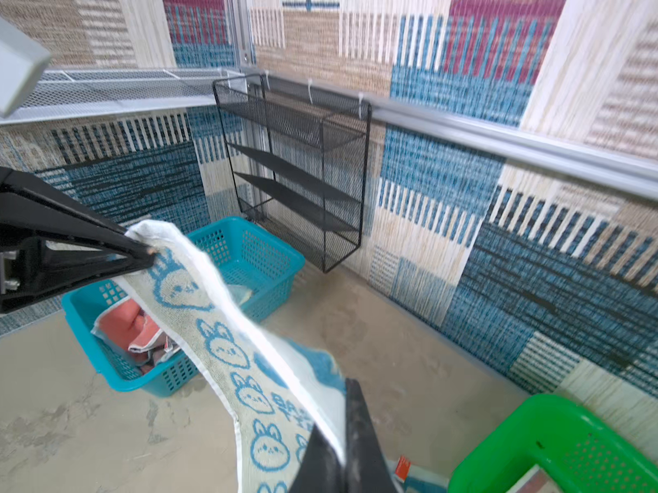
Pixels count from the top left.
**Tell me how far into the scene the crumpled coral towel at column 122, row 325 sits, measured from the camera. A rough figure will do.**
21 inches, roughly.

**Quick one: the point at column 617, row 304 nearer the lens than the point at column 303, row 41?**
yes

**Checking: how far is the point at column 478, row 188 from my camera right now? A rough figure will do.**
It's about 17 inches away.

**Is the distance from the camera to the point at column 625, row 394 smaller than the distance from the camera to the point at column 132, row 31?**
yes

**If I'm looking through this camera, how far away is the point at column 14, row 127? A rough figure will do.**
The camera is 20 inches from the point at column 14, row 127.

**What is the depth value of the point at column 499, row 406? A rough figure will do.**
The camera is 18 inches from the point at column 499, row 406.

